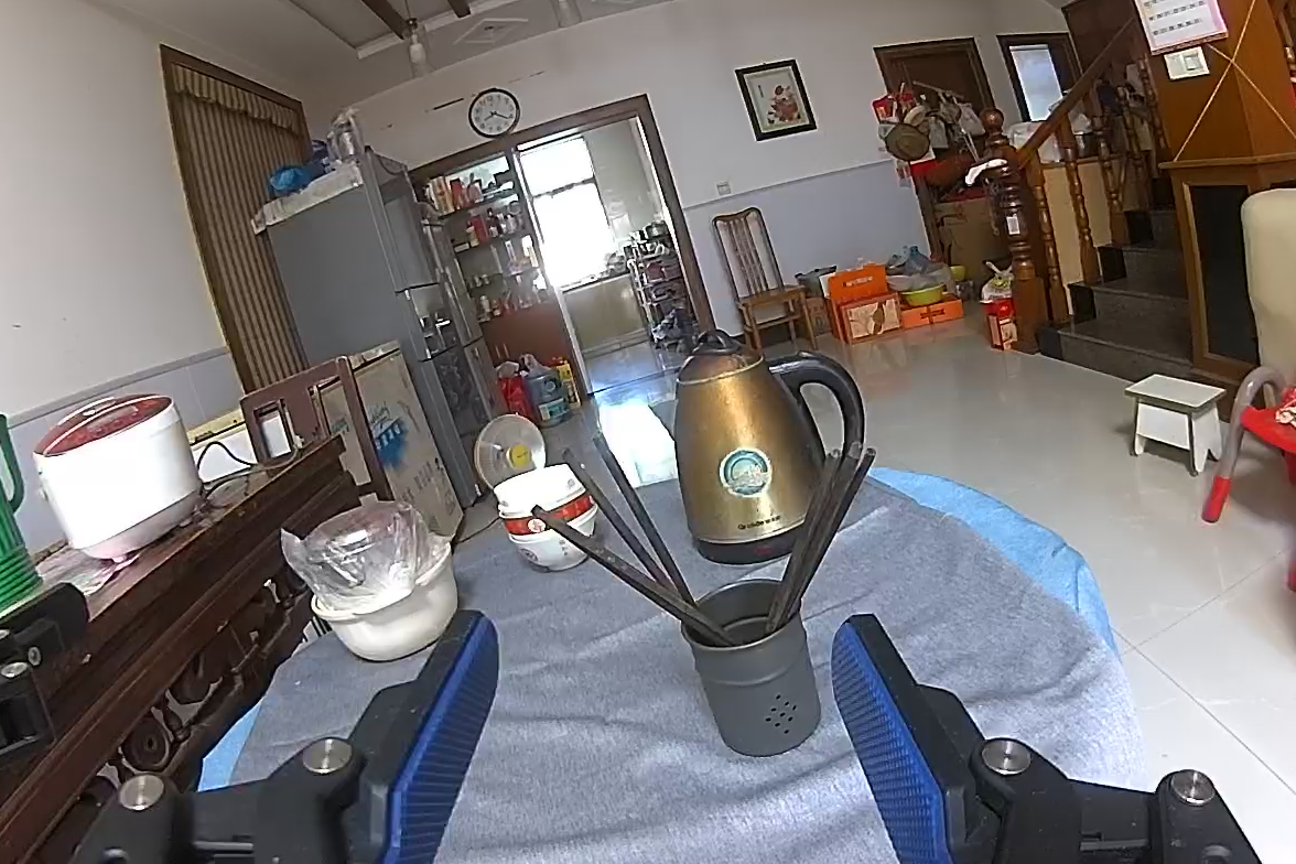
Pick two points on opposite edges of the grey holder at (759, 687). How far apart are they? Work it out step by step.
True span ≈ 7.2 cm
Opposite edges: (702, 686), (808, 651)
Span in pixels = √((808 - 702)² + (686 - 651)²) = 112 px
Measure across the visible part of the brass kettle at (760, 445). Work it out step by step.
True span ≈ 21.5 cm
Opposite edges: (734, 563), (780, 360)
Span in pixels = √((780 - 734)² + (563 - 360)²) = 208 px
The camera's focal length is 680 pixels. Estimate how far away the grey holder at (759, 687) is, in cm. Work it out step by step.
Distance = focal length · true span / span in pixels = 680 · 7.2 / 112 = 43.7 cm
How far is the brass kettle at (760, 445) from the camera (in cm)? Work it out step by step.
Distance = focal length · true span / span in pixels = 680 · 21.5 / 208 = 70.3 cm
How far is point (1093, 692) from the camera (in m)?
0.352
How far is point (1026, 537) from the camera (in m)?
0.555
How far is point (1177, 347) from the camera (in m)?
1.993
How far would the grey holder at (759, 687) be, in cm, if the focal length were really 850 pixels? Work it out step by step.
Distance = focal length · true span / span in pixels = 850 · 7.2 / 112 = 54.6 cm
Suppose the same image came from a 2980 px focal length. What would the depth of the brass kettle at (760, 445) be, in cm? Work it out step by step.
Distance = focal length · true span / span in pixels = 2980 · 21.5 / 208 = 308.0 cm
